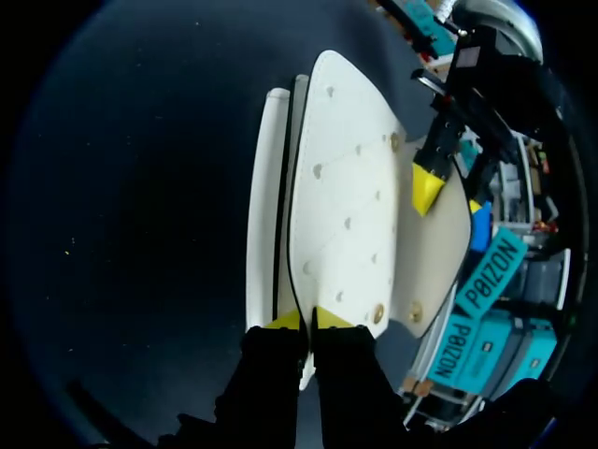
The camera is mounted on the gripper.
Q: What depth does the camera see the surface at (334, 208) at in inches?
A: ~4.6 in
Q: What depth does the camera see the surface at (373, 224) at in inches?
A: ~6.0 in
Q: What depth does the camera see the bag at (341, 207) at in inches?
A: ~4.8 in
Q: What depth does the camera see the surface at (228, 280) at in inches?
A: ~4.6 in
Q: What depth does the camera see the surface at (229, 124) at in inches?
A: ~4.2 in
